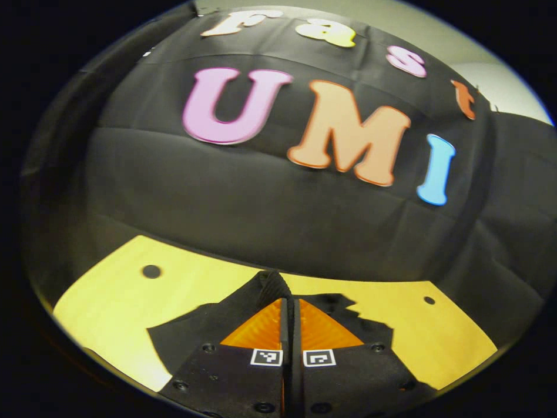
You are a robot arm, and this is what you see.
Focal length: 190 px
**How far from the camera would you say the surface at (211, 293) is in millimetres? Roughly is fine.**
337mm

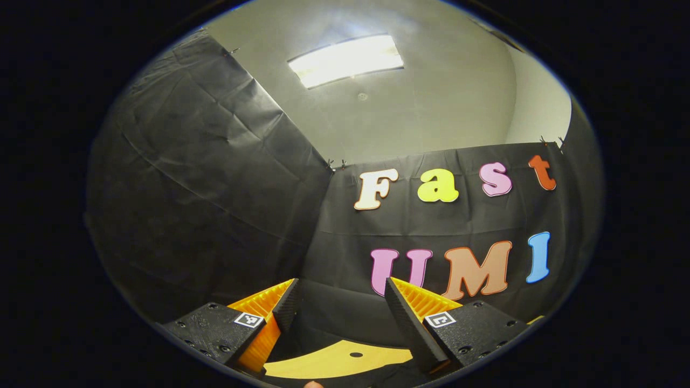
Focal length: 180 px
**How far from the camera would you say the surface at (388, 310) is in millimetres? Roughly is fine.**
599mm

